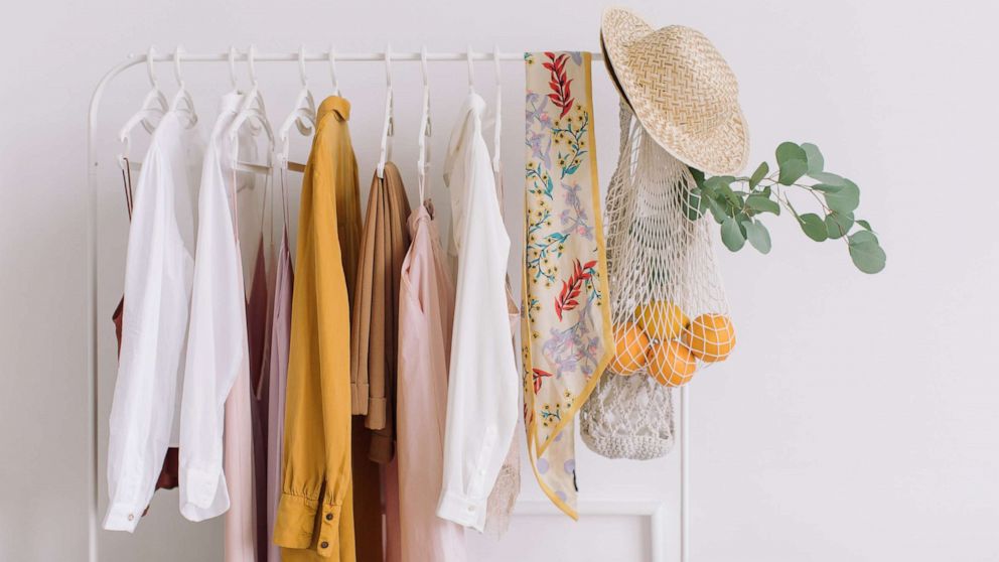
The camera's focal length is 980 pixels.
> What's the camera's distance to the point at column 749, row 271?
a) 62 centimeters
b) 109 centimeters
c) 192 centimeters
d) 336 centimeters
c
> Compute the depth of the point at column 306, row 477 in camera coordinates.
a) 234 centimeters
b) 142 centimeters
b
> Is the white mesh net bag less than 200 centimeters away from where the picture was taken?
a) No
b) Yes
b
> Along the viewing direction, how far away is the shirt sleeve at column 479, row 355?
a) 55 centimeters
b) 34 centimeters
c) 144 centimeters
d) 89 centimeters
c
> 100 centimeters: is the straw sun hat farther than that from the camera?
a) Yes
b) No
a
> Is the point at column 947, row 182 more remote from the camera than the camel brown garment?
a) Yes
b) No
a
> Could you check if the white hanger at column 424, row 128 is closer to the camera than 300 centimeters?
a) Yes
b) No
a
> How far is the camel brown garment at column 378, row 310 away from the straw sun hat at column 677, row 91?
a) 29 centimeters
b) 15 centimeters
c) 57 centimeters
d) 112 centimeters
c
